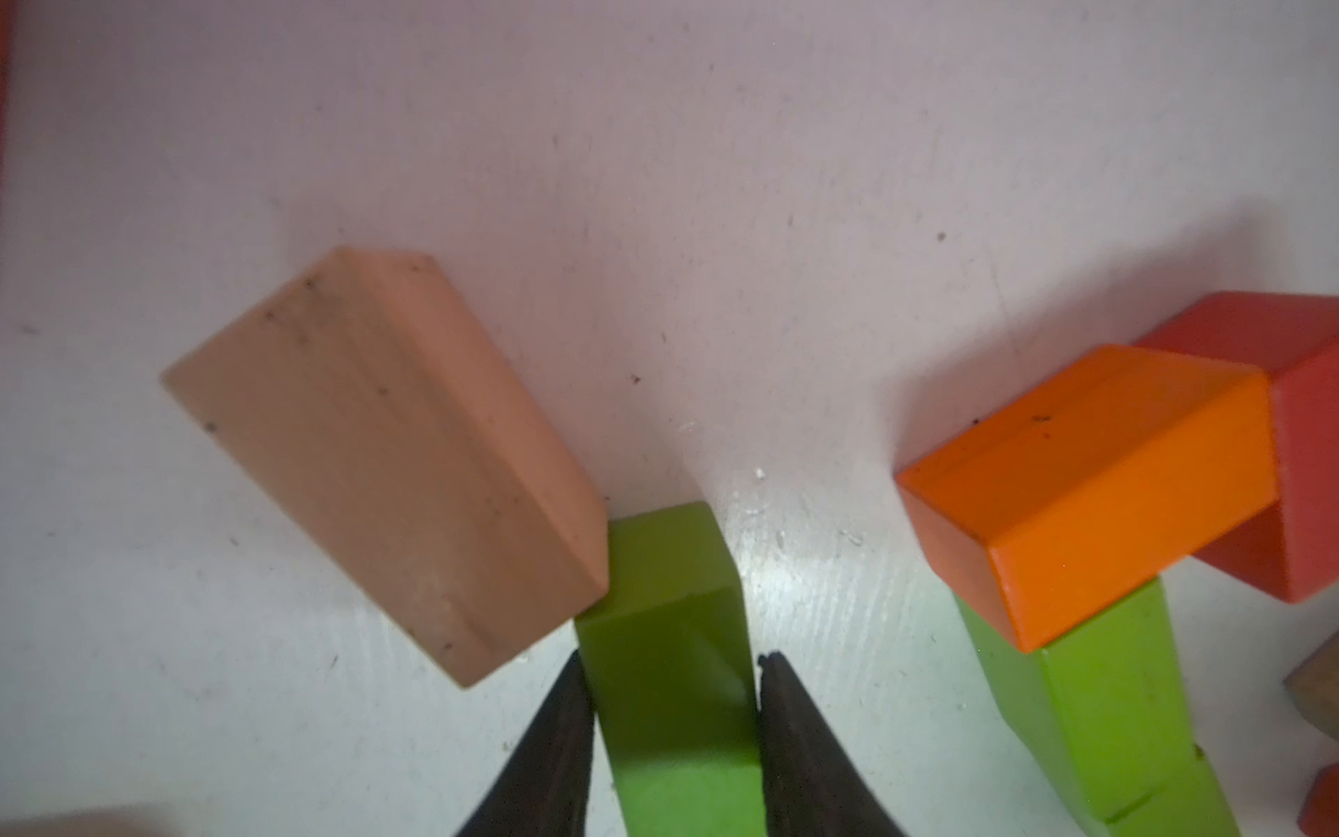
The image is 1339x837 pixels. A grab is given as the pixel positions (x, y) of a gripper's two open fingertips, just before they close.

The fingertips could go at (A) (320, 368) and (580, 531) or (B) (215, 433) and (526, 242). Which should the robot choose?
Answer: B

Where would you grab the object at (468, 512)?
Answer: [[283, 543], [616, 334]]

